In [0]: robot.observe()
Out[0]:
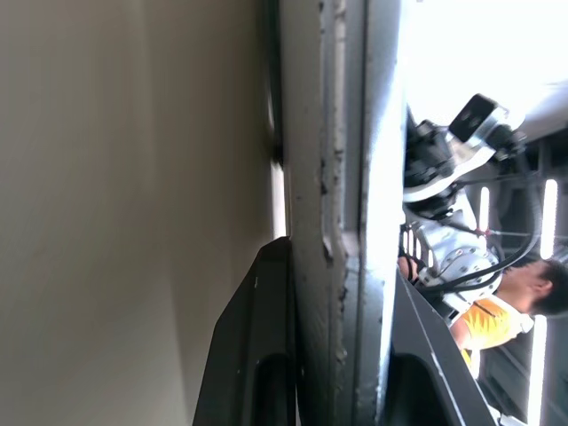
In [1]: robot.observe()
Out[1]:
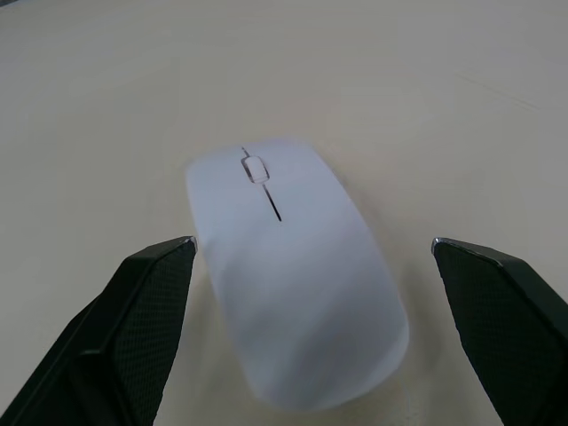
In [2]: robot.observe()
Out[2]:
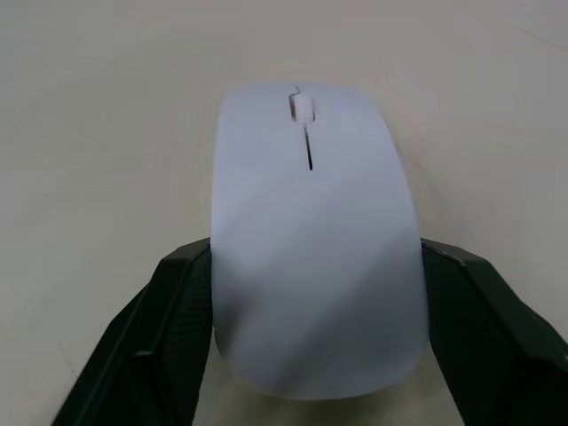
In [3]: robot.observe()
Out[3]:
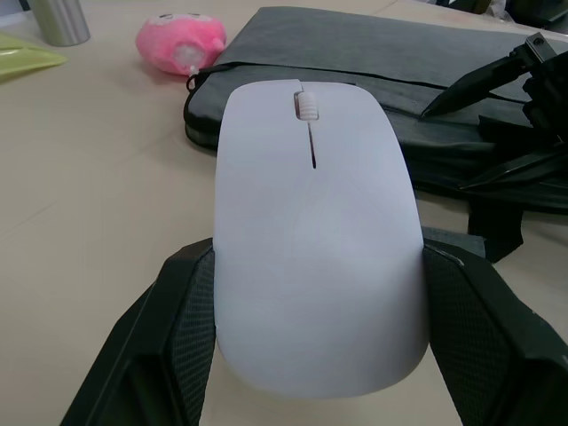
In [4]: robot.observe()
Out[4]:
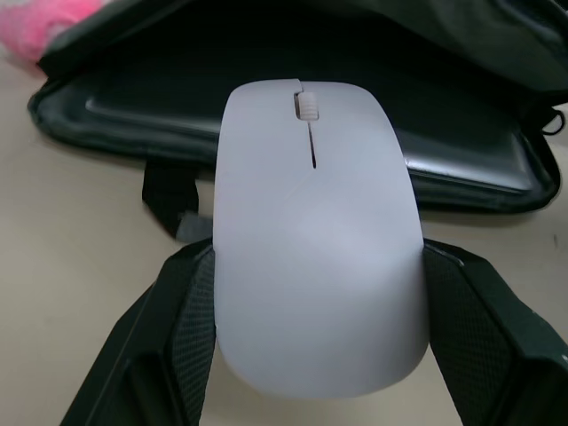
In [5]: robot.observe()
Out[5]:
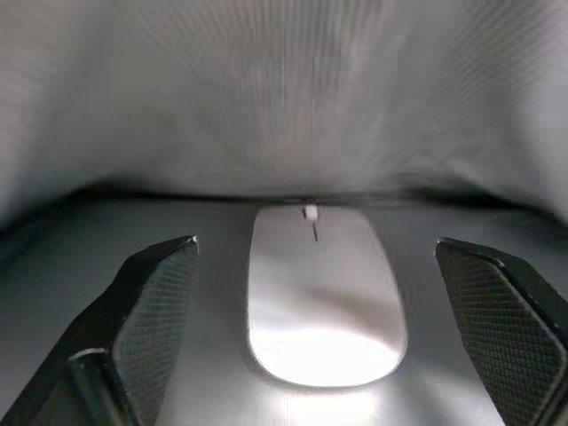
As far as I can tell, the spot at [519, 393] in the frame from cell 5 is 6.6 cm from the camera.
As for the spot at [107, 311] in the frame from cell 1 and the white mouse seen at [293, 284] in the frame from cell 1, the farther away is the white mouse seen at [293, 284] in the frame from cell 1.
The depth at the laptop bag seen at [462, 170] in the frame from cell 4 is 21.9 cm.
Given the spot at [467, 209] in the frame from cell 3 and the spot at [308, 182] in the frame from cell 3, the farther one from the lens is the spot at [467, 209] in the frame from cell 3.
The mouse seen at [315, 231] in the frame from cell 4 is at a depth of 8.9 cm.
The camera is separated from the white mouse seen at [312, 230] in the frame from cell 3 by 8.8 cm.
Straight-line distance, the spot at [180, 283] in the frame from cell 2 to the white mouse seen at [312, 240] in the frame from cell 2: 3.2 cm.
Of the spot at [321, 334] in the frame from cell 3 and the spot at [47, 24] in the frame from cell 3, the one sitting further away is the spot at [47, 24] in the frame from cell 3.
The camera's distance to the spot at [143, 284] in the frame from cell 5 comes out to 6.8 cm.
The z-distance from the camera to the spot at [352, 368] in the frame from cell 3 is 8.2 cm.
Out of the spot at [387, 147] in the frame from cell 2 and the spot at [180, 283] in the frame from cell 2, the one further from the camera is the spot at [387, 147] in the frame from cell 2.
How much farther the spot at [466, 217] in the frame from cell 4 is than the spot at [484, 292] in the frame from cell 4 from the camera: 15.7 cm.
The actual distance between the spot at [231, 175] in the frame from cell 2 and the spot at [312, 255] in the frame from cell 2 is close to 3.1 cm.
